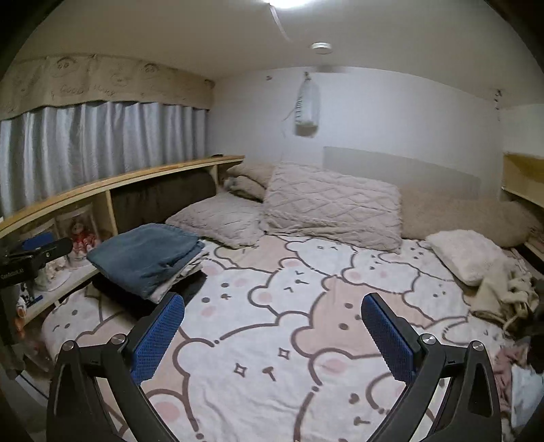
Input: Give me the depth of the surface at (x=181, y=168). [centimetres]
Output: I'd say 87.9 cm.
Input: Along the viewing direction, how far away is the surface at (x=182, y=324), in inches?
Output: The surface at (x=182, y=324) sits about 17.1 in away.
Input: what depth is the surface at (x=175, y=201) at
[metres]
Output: I'd say 0.907 m.
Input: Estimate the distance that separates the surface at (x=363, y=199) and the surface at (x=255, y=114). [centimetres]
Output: I'd say 92.7 cm.
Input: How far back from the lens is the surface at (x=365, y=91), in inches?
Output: Roughly 38.4 in from the viewpoint.
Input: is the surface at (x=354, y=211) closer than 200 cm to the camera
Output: yes
